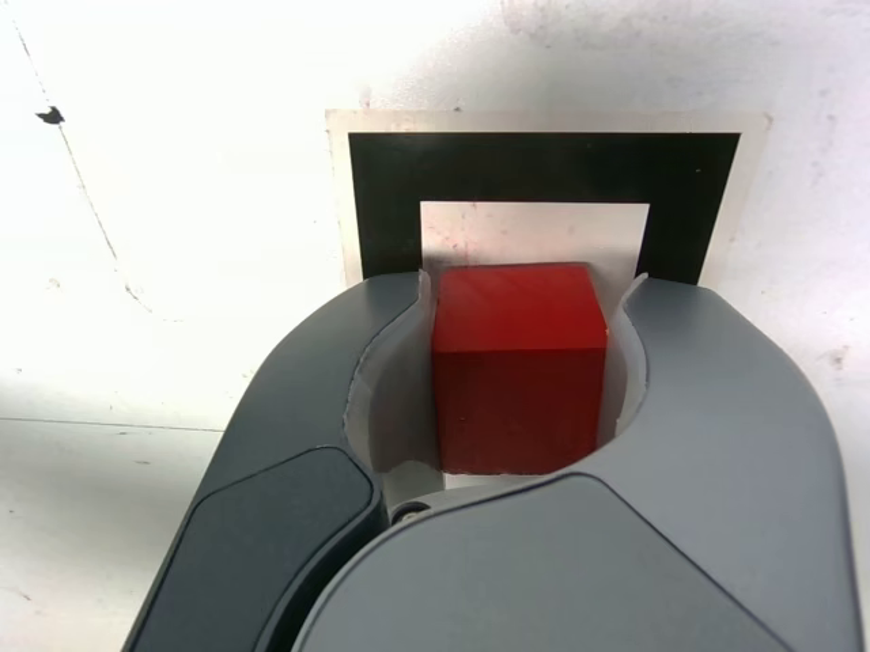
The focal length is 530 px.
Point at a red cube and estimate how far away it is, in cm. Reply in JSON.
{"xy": [521, 329], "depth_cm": 12.3}
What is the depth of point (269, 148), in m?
0.140
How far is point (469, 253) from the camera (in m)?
0.152
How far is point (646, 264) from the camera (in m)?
0.150
